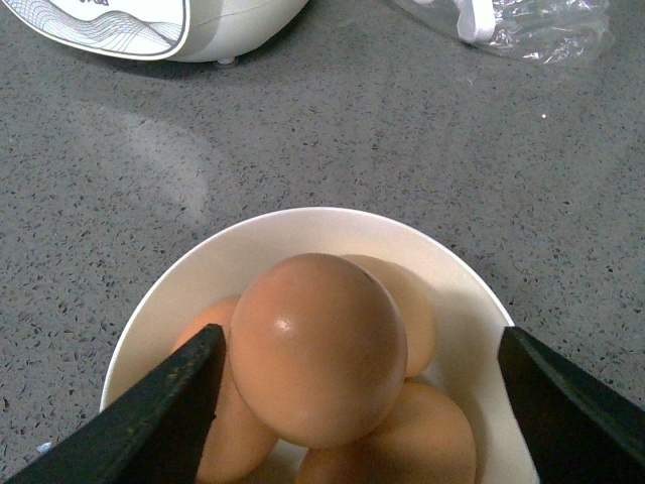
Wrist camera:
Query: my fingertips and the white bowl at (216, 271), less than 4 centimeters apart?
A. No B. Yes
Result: A.
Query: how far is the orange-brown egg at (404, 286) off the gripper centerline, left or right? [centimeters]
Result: 1.8 centimeters right
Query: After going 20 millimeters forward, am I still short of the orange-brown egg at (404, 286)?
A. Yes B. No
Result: A.
